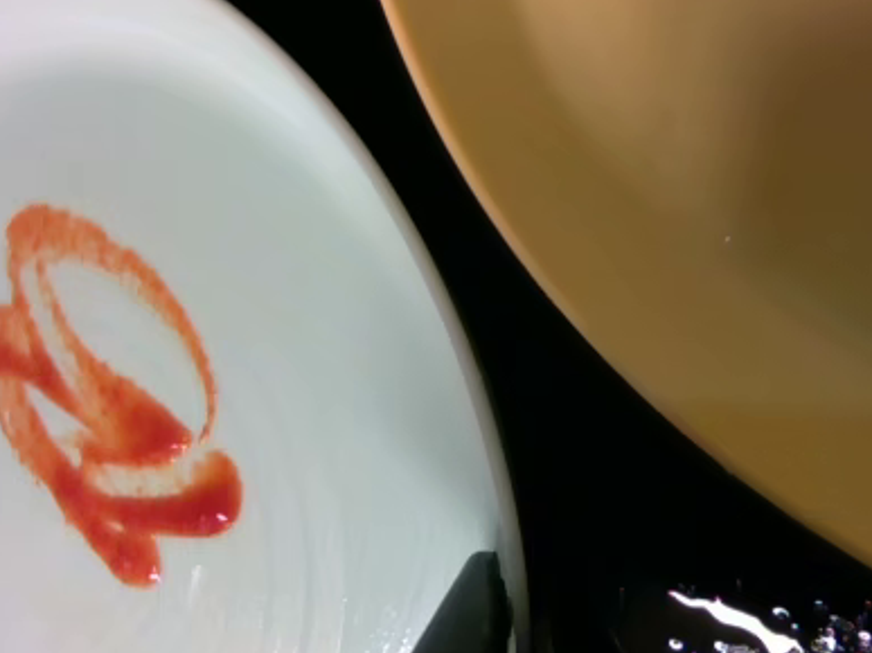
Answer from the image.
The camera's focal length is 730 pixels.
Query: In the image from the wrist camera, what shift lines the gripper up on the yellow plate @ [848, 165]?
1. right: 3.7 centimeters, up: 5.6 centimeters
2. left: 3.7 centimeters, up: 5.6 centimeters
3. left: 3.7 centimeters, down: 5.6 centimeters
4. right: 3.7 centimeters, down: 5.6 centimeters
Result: 1
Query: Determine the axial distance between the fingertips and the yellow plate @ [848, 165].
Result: 0.8 centimeters
